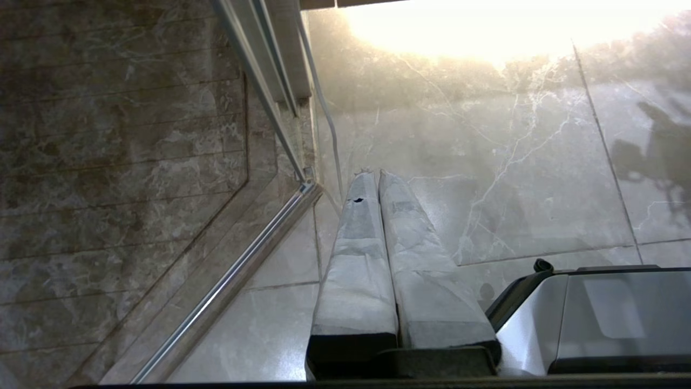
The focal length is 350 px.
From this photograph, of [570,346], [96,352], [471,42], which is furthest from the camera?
[471,42]

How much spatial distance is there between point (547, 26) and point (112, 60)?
0.93 m

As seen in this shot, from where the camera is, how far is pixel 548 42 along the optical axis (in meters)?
0.74

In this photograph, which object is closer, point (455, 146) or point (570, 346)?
point (570, 346)

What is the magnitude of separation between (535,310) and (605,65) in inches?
24.52

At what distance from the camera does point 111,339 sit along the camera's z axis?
1.930ft

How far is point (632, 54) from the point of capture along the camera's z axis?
2.401ft

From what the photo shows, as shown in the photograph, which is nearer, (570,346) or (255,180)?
(570,346)

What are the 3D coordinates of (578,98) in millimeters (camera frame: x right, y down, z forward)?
(473, -212, 709)

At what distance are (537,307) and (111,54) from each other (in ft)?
2.90

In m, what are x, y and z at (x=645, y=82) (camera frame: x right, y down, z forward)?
(0.616, -0.247, 0.716)

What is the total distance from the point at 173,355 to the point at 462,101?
0.71m

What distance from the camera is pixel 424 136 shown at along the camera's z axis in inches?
27.44

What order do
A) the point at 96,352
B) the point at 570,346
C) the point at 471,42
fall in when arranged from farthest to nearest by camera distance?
the point at 471,42 > the point at 96,352 > the point at 570,346

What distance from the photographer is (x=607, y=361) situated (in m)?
0.37

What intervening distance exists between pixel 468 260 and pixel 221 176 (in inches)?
18.99

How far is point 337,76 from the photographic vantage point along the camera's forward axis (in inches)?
28.80

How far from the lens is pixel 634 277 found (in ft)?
1.29

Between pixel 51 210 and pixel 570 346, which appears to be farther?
pixel 51 210

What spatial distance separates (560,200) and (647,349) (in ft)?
1.10

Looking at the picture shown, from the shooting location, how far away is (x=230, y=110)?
0.69 metres

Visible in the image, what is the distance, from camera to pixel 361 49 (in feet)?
2.45

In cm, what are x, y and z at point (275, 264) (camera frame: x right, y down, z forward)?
(-12.9, 11.3, 63.3)
